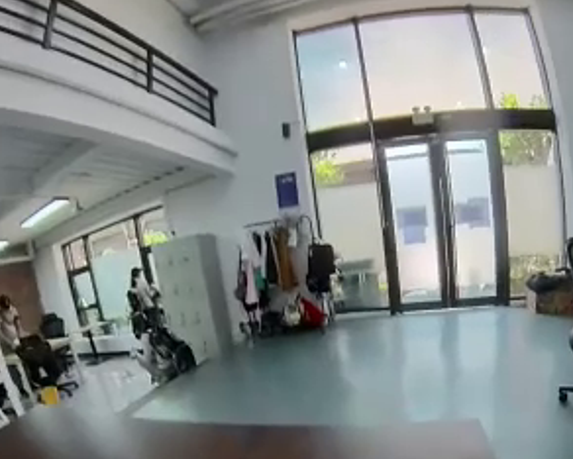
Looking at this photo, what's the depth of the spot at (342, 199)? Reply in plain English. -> The distance between the lens and the spot at (342, 199) is 4.18 m.
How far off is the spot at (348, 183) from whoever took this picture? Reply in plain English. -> The depth at the spot at (348, 183) is 4.16 m.
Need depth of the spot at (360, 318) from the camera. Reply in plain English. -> The depth of the spot at (360, 318) is 3.91 m.
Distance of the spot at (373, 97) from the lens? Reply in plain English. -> From the viewpoint of this photo, the spot at (373, 97) is 4.08 m away.
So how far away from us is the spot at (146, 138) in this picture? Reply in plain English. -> The spot at (146, 138) appears at a camera distance of 2.90 m.
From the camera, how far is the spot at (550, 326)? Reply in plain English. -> The spot at (550, 326) has a depth from the camera of 2.25 m.
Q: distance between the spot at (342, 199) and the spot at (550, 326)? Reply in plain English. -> The actual distance between the spot at (342, 199) and the spot at (550, 326) is close to 3.06 m.
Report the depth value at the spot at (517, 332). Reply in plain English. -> The distance from the camera to the spot at (517, 332) is 2.31 m.
